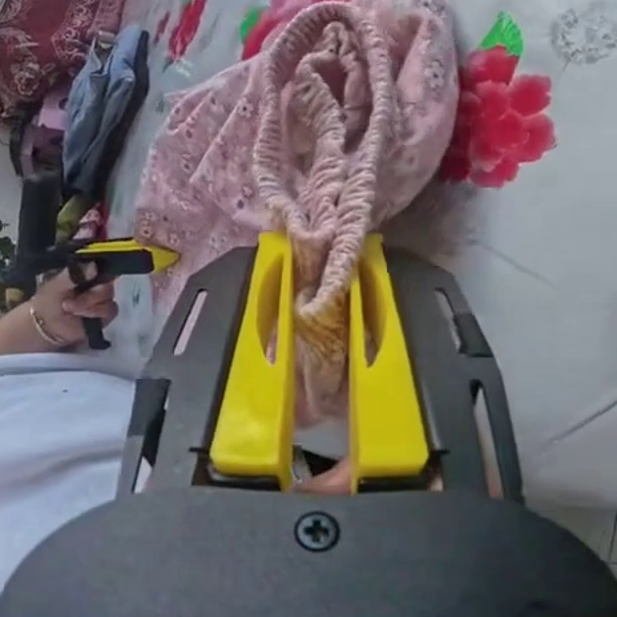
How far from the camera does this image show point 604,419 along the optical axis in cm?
12.8

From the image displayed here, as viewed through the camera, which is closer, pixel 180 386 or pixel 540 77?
pixel 180 386

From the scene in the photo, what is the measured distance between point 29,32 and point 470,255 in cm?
159.7

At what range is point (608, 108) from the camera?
11.5cm

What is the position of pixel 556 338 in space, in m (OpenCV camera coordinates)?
(0.109, 0.017, 0.145)

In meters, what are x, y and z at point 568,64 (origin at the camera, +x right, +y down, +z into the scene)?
(0.125, -0.108, 0.123)

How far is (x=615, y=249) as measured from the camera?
12.3 cm

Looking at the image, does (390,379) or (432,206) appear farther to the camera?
(432,206)

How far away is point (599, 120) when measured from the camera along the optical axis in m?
0.119

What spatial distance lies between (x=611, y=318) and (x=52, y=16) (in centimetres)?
169.8

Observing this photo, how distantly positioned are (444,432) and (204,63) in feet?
1.712

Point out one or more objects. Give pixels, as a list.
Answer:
- elastic waistband (335, 124)

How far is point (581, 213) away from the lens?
0.433ft

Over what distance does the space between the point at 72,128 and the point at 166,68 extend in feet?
1.086

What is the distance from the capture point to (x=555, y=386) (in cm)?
14.6

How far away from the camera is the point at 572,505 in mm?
137

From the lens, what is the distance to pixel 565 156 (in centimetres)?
13.3
